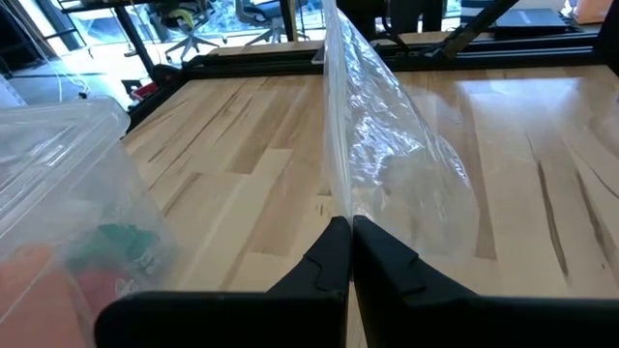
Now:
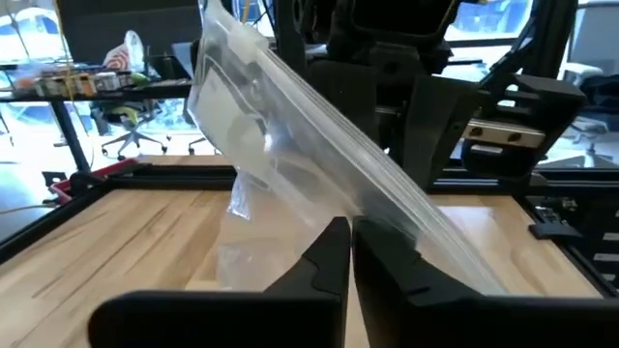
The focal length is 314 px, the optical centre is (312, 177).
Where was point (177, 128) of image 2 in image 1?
[230, 30]
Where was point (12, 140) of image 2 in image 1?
[90, 53]
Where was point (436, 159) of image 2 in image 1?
moved
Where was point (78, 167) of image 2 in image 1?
[149, 75]
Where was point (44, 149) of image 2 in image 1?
[117, 59]
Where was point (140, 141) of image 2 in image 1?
[199, 46]
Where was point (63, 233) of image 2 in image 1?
[157, 116]
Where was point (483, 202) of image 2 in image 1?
[568, 73]
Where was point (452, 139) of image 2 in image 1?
moved
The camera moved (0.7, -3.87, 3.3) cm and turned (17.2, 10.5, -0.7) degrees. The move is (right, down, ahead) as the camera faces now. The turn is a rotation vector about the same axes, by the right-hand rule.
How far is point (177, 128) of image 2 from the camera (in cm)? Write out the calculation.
Same point in image 1: (230, 30)
Lens distortion: small
Without the rotation = (230, 30) rotated by (-17.2, -10.5, 0.7) degrees = (176, 127)
Shift in x = 176 − 177 = -1 px, too small to triangulate
Estimated depth ≈ 342.2 cm
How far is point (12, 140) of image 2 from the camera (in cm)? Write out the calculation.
Same point in image 1: (90, 53)
Lens distortion: small
Without the rotation = (90, 53) rotated by (-17.2, -10.5, 0.7) degrees = (14, 139)
Shift in x = 14 − 12 = 2 px, too small to triangulate
Estimated depth ≈ 377.5 cm
